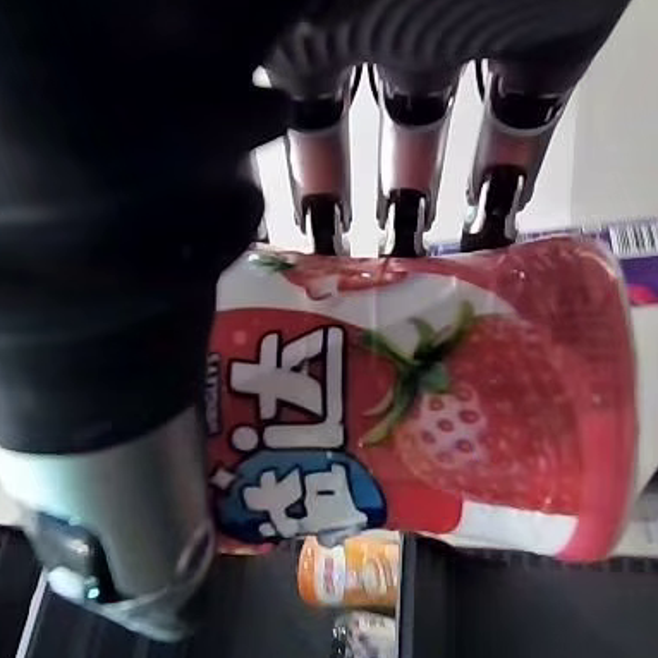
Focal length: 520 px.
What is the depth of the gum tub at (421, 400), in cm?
10.4
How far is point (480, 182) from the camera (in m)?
0.145
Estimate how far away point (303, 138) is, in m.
0.136
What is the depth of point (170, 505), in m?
0.077
